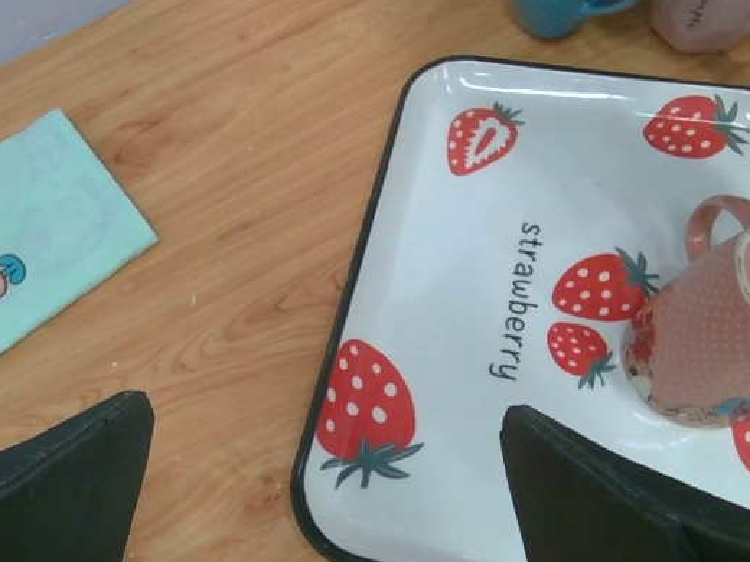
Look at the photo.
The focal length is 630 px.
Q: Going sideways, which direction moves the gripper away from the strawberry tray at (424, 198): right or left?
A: Left.
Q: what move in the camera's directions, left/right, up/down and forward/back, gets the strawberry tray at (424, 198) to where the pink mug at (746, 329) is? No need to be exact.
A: 4 inches to the right, then 3 inches down, then 6 inches back.
